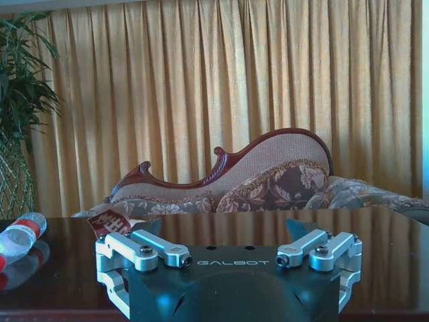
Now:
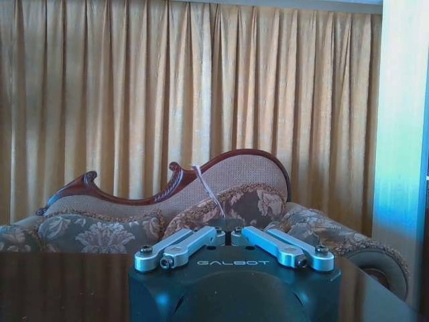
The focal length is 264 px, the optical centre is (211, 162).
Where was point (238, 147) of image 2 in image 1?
[276, 127]
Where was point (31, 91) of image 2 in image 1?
[86, 96]
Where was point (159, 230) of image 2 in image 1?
[211, 208]
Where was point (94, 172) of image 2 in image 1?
[148, 162]
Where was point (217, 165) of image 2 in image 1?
[258, 146]
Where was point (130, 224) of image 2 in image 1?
[185, 204]
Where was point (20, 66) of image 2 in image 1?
[75, 76]
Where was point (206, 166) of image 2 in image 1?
[247, 148]
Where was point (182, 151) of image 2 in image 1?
[223, 137]
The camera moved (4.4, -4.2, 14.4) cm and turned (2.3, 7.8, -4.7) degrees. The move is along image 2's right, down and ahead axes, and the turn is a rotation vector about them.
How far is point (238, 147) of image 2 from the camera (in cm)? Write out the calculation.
In image 1: (276, 127)
Lens distortion: small
With the camera's turn undone = (276, 127) rotated by (-2.3, -7.8, 4.7) degrees = (241, 142)
Shift in y = 142 − 147 = -5 px, too small to triangulate
Estimated depth ≈ 238.4 cm
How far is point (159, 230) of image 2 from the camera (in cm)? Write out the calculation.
In image 1: (211, 208)
Lens distortion: small
With the camera's turn undone = (211, 208) rotated by (-2.3, -7.8, 4.7) degrees = (170, 218)
Shift in y = 218 − 230 = -12 px
Pixels from centre = 218 − 162 = 56 px
Depth = (focal length × move down − pixels from centre × move ahead) ÷ shift = (264 × (-4.2) − 56 × 14.4) ÷ (-12) = (-1108.8 − 806.4) ÷ (-12) = -1915.2 ÷ (-12) = 159.6 cm
